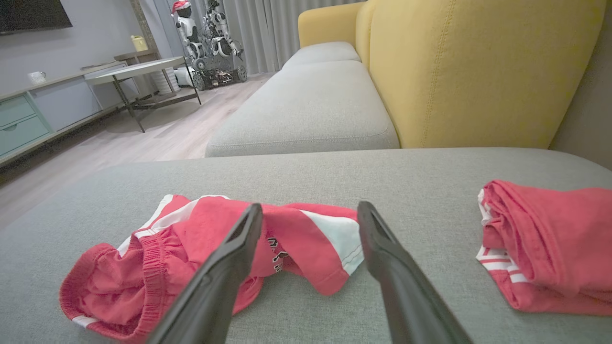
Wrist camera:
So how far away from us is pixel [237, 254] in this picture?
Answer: 0.079 metres
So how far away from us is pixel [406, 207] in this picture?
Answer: 0.297 metres
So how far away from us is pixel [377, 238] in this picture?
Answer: 0.085 metres
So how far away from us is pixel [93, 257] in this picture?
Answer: 0.223 metres
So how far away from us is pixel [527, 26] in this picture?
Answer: 0.378 metres
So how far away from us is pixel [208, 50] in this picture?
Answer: 3.144 metres
